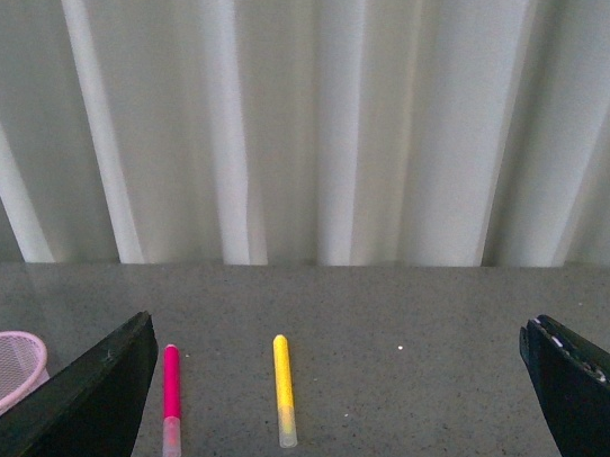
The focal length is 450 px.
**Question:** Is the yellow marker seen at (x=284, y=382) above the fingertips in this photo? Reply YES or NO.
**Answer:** NO

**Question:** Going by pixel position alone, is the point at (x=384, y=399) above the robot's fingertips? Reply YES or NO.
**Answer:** NO

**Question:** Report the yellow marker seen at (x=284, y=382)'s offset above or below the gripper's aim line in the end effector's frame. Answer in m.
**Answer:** Down 0.293 metres

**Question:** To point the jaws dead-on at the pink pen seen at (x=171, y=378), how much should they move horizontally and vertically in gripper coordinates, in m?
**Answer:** Left 0.135 metres, down 0.293 metres

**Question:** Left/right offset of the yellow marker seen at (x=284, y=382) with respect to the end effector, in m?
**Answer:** Left 0.020 metres

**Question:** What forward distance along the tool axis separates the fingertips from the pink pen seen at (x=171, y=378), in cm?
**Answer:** 24.2 centimetres

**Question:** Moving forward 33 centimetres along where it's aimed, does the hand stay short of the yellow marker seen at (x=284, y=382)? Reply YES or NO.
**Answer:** NO

